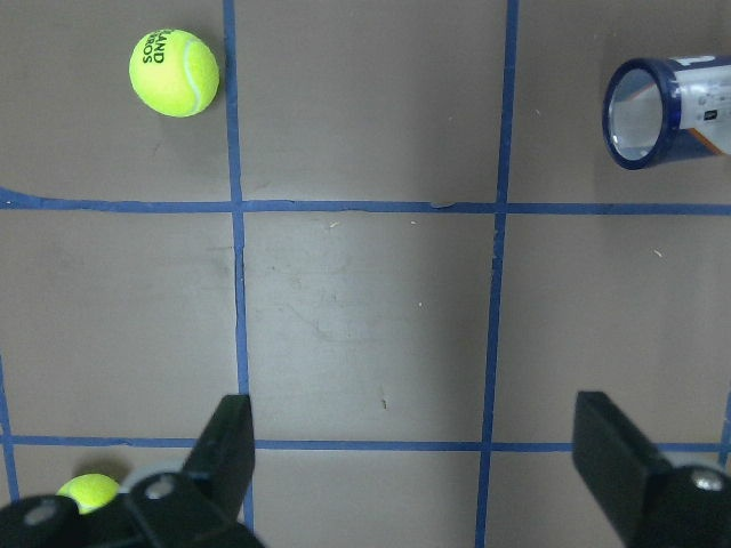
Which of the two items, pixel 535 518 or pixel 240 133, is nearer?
pixel 240 133

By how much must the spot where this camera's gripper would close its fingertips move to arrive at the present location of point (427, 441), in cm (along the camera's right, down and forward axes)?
(4.2, 13.2, 37.8)

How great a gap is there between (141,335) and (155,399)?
0.220 feet

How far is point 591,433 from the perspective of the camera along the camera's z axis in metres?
0.13

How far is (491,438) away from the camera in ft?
1.76

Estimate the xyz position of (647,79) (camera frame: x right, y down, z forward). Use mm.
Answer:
(207, -147, 406)

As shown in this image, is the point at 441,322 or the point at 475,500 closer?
the point at 441,322

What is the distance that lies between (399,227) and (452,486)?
273 mm

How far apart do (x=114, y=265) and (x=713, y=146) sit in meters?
0.51

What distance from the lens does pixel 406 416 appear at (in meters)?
0.53

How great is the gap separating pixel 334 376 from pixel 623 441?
423 mm

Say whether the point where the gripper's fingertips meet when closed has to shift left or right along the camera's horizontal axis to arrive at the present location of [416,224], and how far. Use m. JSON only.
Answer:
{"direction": "right", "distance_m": 0.027}

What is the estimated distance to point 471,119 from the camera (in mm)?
471

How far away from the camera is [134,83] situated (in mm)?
419

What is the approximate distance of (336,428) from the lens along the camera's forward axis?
21.04 inches

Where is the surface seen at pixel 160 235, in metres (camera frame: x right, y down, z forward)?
(-0.198, -0.034, 0.494)

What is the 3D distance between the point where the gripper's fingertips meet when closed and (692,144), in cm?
33.3

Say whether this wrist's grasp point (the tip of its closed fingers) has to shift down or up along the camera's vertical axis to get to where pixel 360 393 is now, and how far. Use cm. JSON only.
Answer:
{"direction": "down", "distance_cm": 8.1}

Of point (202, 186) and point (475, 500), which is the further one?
point (475, 500)

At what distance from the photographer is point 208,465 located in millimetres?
109

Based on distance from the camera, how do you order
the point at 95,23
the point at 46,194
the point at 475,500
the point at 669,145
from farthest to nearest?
the point at 475,500
the point at 46,194
the point at 95,23
the point at 669,145

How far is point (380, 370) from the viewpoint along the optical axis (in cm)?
52.2

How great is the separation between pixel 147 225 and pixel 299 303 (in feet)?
0.51

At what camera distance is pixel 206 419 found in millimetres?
533

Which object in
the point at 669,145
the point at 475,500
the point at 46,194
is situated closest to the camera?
the point at 669,145

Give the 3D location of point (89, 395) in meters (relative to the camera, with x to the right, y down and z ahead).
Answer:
(-0.282, 0.122, 0.528)

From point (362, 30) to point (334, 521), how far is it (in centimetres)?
47.8
